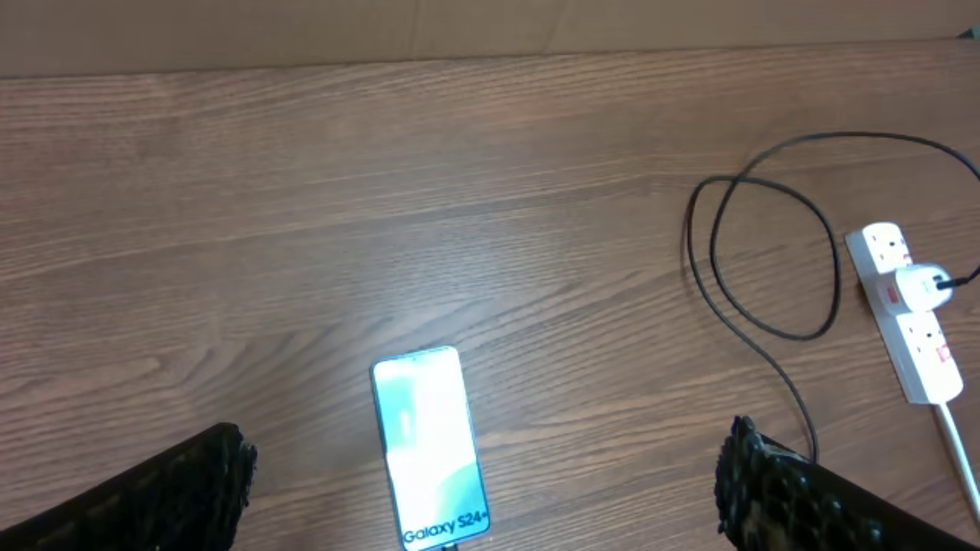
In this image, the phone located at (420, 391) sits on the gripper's left.
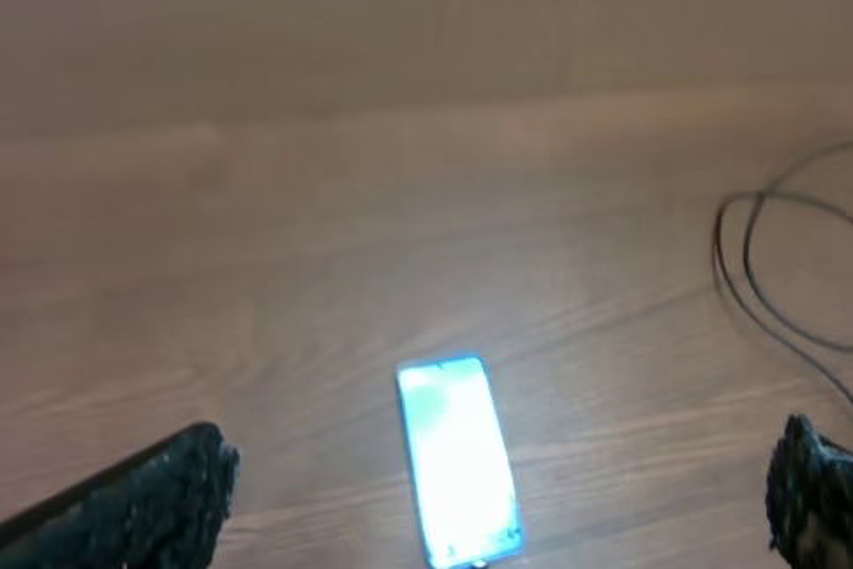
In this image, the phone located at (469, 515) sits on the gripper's left.
